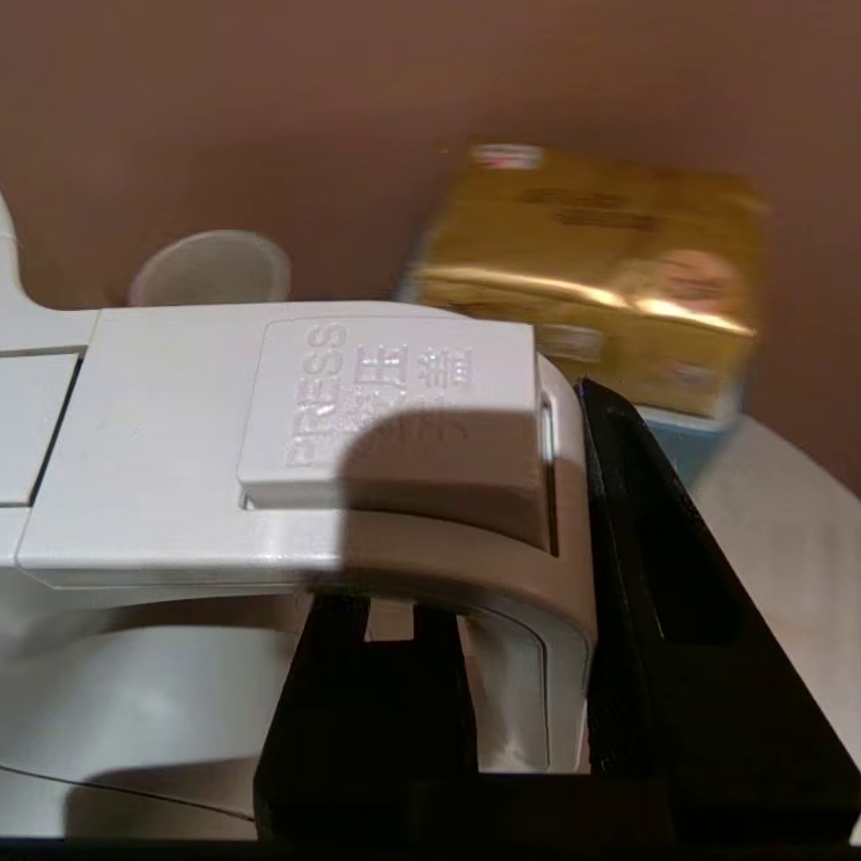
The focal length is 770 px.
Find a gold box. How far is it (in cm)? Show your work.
Pixel: (598, 249)
Edges: (429, 237), (757, 304)
Size in the image = √((757 - 429)² + (304 - 237)²) = 335 px
Real size ≈ 12.9 cm
Depth = focal length × real size / size in the image = 770 × 12.9 / 335 = 29.7 cm
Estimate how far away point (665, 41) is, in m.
0.33
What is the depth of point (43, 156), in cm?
39.0
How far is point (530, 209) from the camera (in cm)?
31.3
